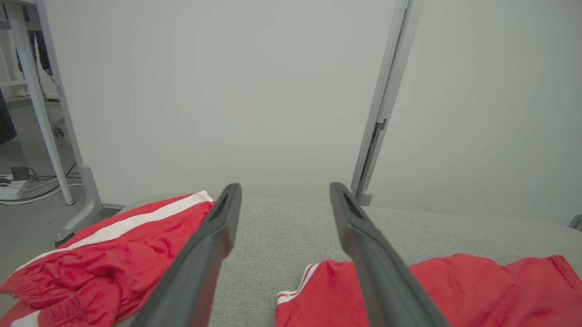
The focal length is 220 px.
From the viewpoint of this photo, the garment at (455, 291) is 24.0 cm away.
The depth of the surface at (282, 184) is 78.6 cm.
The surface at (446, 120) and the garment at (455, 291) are 62.0 cm apart.
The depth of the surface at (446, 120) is 68.9 cm.
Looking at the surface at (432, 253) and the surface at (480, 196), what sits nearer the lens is the surface at (432, 253).
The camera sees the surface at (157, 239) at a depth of 30.6 cm.
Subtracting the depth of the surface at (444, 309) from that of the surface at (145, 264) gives 4.0 cm.
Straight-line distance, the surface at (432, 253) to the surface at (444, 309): 14.0 cm.
